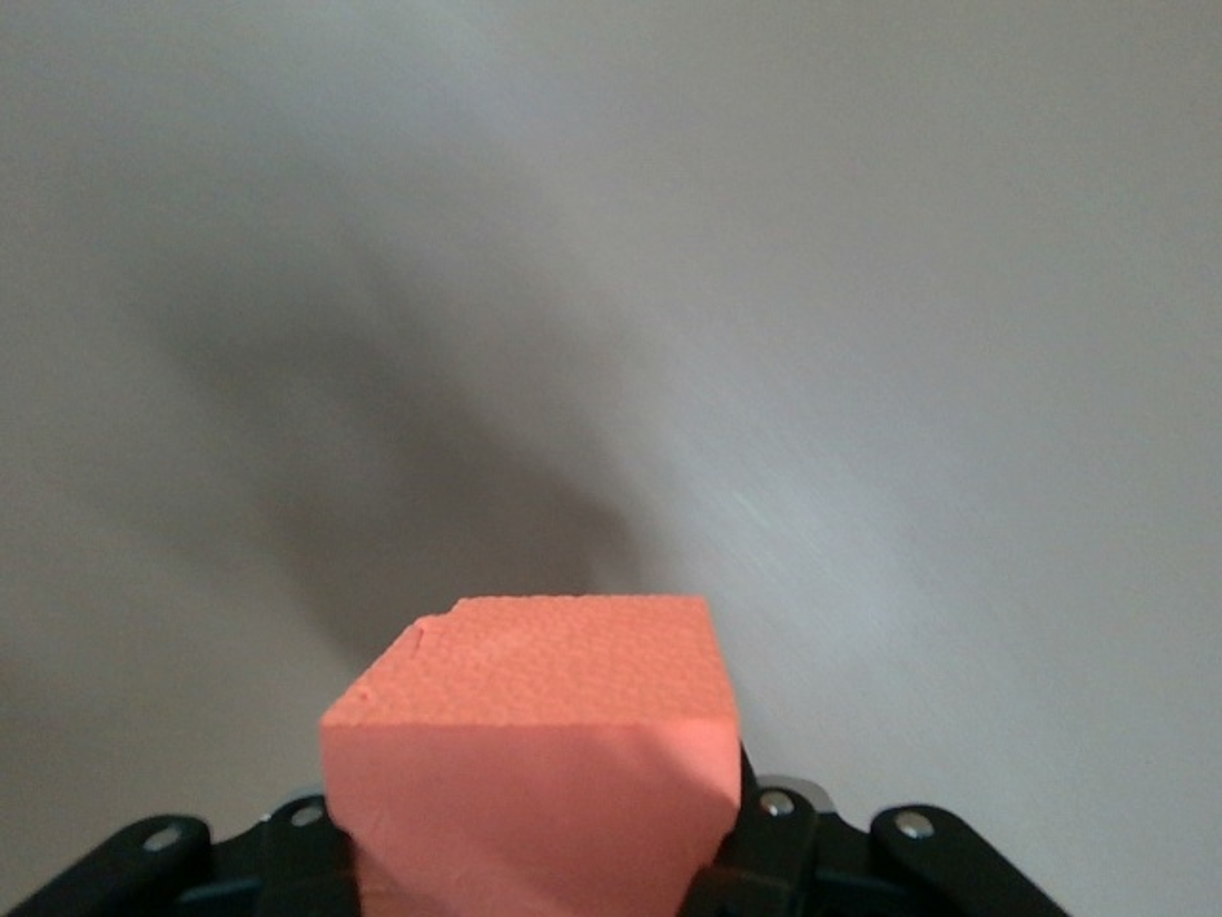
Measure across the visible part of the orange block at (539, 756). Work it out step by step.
Actual size ≈ 5.8 cm
Edges: (323, 756), (737, 756)
Size in the image = 737 − 323 = 414 px
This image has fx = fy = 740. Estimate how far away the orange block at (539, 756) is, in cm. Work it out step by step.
Distance from the camera = focal length × actual size ÷ size in the image = 740 × 5.8 ÷ 414 = 10.4 cm
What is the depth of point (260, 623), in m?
0.21
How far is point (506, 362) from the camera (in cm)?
21.0
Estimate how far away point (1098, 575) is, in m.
0.22
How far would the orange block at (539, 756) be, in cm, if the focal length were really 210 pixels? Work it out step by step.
Distance from the camera = focal length × actual size ÷ size in the image = 210 × 5.8 ÷ 414 = 2.9 cm
